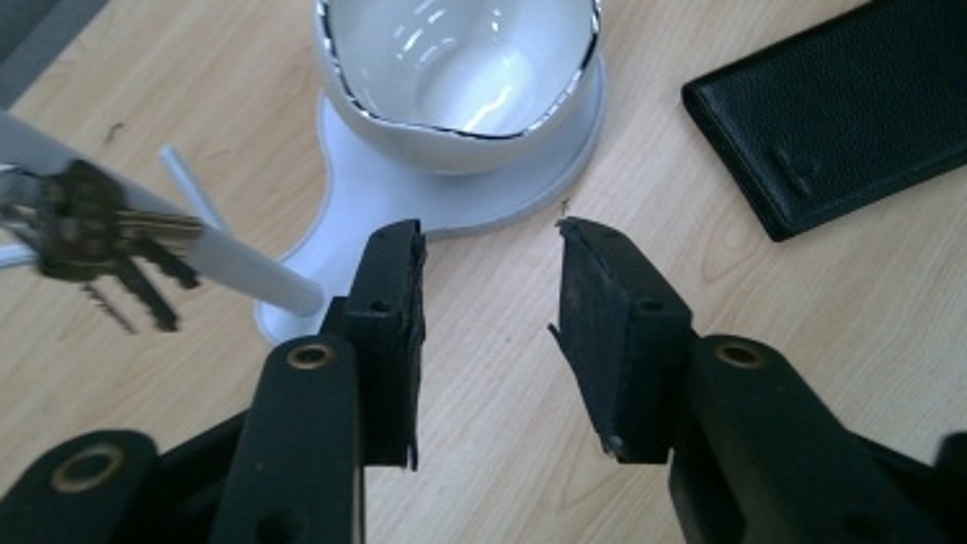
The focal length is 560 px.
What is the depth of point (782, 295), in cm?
26.4
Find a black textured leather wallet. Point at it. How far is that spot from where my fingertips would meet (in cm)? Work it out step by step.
Where the fingertips would meet: pixel (483, 272), depth ≈ 11.4 cm
Black textured leather wallet: pixel (839, 117), depth ≈ 26.9 cm
Ahead = object depth − fingertip depth = 26.9 − 11.4 = 15.5 cm
Right of the fingertips ≈ 18.6 cm
Down from the fingertips ≈ -6.5 cm
Total distance = √(ahead² + right² + down²) = √(15.5² + 18.6² + (-6.5)²) = 25.1 cm
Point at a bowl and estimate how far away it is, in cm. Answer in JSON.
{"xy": [457, 21], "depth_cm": 32.0}
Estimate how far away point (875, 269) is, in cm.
25.9
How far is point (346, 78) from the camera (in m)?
0.259
